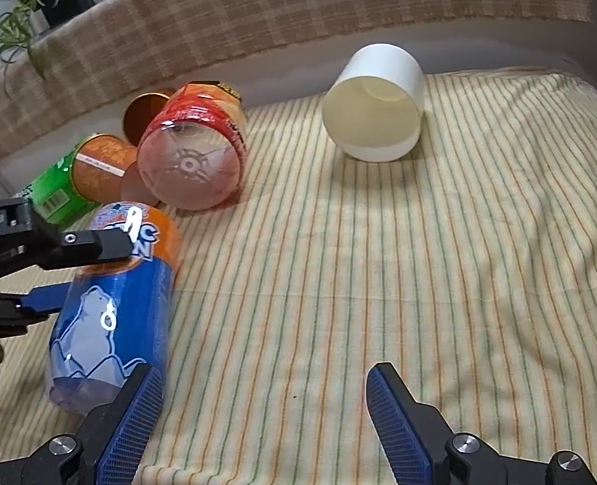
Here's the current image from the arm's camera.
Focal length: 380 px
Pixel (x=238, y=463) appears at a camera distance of 15.2 cm.
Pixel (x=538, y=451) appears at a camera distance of 11.9 cm.
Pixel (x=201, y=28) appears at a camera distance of 36.5 cm.
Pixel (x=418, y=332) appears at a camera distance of 17.9 cm.
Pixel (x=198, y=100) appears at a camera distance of 26.7 cm.
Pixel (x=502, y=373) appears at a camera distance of 15.0 cm.
